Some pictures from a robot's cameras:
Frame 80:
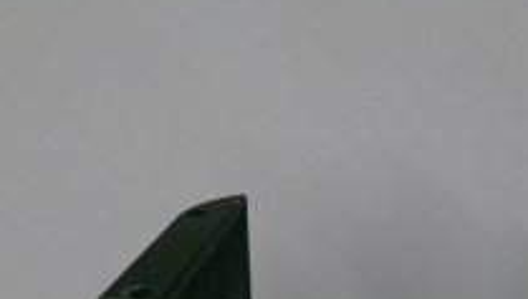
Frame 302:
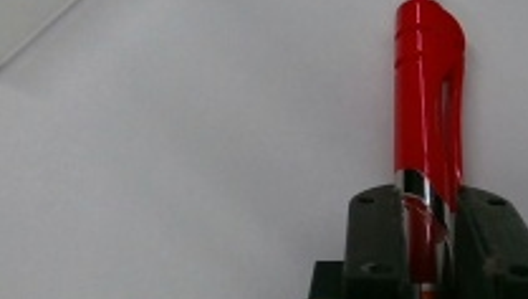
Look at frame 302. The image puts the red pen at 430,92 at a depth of 4.0 inches.
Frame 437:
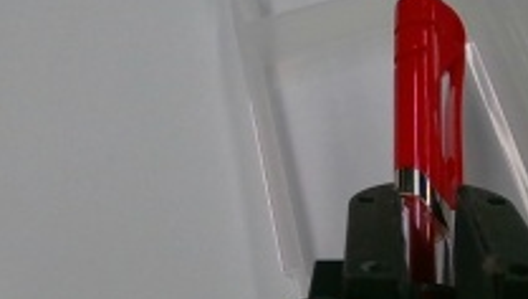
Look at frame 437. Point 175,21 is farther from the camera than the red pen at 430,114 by 4.1 inches.
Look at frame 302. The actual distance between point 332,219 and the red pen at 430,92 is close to 1.3 inches.
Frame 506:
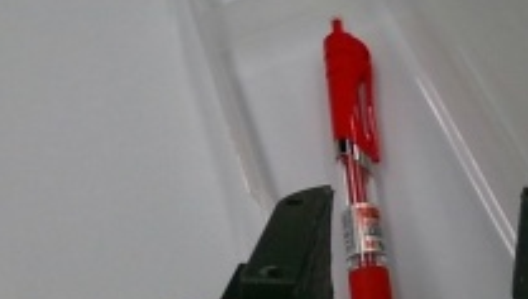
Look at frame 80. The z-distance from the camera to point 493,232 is 5.4 inches.
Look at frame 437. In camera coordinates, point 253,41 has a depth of 7.3 inches.
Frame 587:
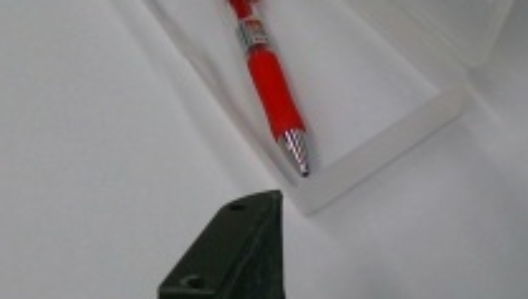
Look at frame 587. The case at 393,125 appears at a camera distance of 7.4 inches.
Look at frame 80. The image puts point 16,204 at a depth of 7.0 inches.
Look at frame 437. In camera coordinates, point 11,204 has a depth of 7.2 inches.
